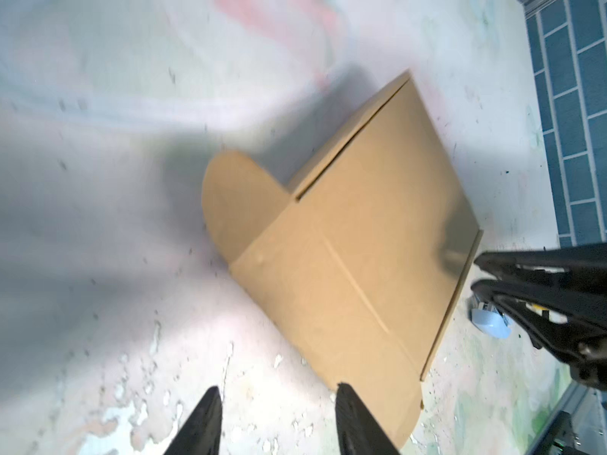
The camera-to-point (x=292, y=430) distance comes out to 17.1 cm.
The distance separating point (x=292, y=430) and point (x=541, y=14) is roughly 89.4 cm.
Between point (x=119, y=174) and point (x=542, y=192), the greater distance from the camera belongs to point (x=542, y=192).
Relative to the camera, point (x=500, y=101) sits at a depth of 47.2 cm.
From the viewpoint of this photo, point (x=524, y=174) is 50.0 cm away.
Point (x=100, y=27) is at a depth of 13.9 cm.
